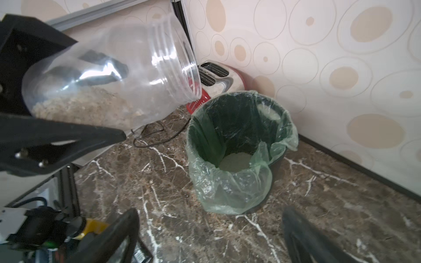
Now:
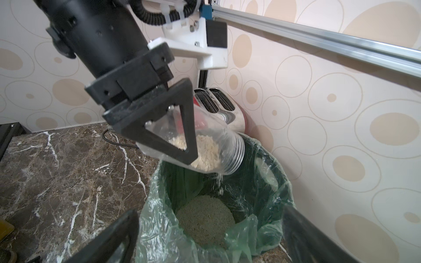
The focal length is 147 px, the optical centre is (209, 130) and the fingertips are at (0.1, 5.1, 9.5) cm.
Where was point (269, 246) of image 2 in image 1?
[278, 154]
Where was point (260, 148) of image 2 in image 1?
[258, 95]
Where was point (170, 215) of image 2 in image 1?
[208, 164]
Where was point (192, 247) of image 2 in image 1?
[228, 174]
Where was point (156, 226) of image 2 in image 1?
[201, 173]
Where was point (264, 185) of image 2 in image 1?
[270, 123]
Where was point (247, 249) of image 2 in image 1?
[264, 163]
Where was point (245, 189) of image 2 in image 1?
[259, 134]
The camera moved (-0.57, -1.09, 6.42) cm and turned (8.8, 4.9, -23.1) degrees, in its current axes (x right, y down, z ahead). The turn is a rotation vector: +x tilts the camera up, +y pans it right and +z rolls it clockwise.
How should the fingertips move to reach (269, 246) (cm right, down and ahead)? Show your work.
Same point in image 1: (278, 154)
Lens distortion: small, but non-square pixels can throw off triangulation
Depth by eye ≈ 15.5 cm
Right of the camera ≈ 6.3 cm
Down from the camera ≈ 11.4 cm
From the fingertips = (right, down, depth) - fingertips = (6.3, 11.4, 15.5) - (0.1, 5.1, 9.5) = (6.2, 6.3, 6.0) cm
Is that point where the fingertips would close? no
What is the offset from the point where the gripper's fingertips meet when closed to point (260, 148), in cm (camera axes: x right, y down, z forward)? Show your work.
Same point in image 1: (258, 95)
Lens distortion: small, but non-square pixels can throw off triangulation
Depth by eye ≈ 27.5 cm
Right of the camera ≈ 9.5 cm
Down from the camera ≈ 3.1 cm
From the fingertips = (right, down, depth) - fingertips = (9.5, 3.1, 27.5) - (0.1, 5.1, 9.5) = (9.4, -2.0, 18.0) cm
Is that point where the fingertips would close? no
